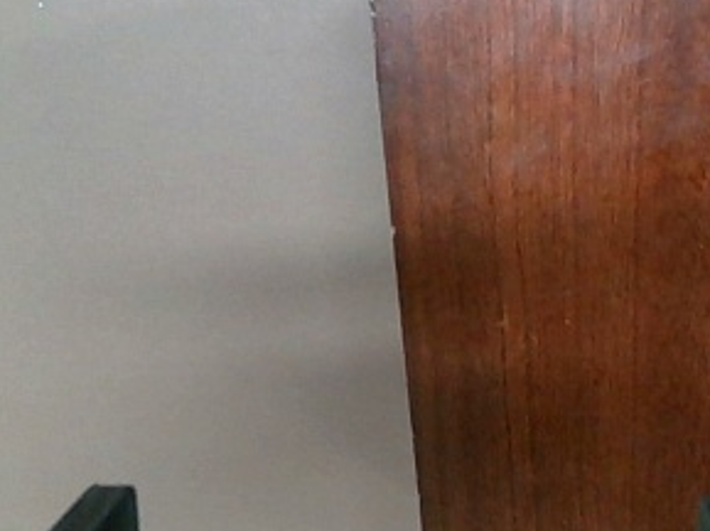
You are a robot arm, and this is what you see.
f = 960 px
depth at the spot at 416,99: 331 millimeters.
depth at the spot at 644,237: 336 millimeters.
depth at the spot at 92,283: 578 millimeters.
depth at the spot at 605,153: 330 millimeters.
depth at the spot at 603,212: 335 millimeters.
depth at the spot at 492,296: 346 millimeters.
